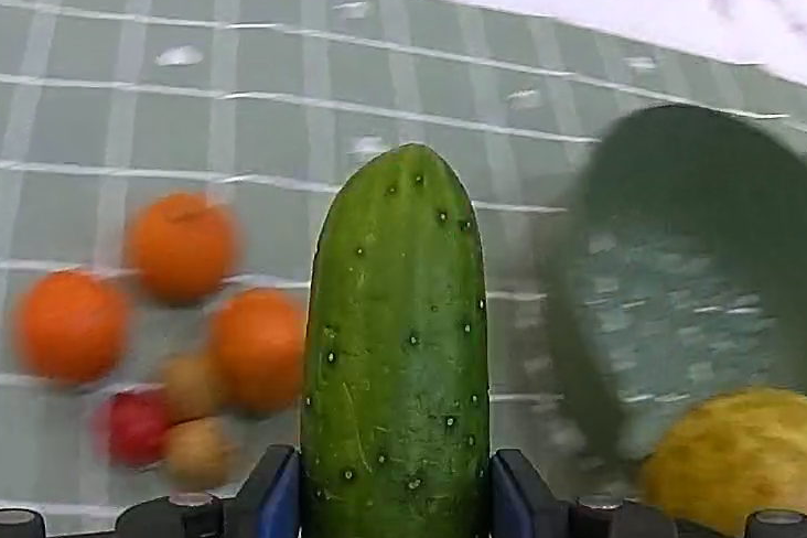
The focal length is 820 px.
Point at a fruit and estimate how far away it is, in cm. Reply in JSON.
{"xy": [744, 452], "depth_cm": 18.2}
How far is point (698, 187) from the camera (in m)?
0.398
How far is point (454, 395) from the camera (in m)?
0.142
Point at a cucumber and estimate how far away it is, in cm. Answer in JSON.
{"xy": [396, 398], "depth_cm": 13.8}
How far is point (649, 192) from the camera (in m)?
0.397
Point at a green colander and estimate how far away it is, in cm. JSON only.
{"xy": [708, 264], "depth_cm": 42.3}
